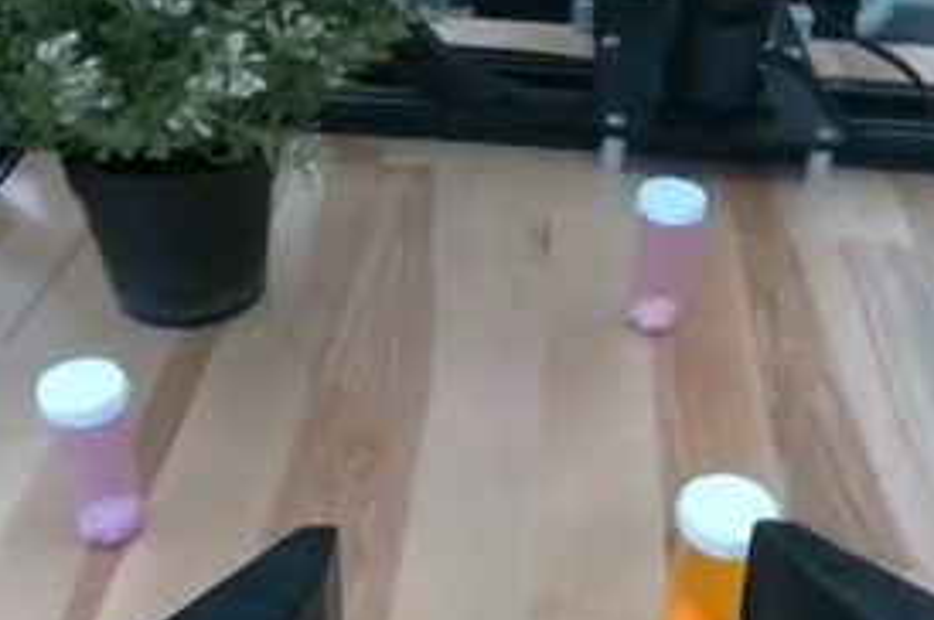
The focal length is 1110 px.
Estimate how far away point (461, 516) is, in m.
0.380
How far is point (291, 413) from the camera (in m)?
0.420
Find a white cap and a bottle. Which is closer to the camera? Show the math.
White cap: pixel (83, 390), depth ≈ 33.3 cm
Bottle: pixel (727, 502), depth ≈ 30.1 cm
Compare the depths: 30.1 < 33.3
Closer: bottle
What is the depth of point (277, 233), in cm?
52.3
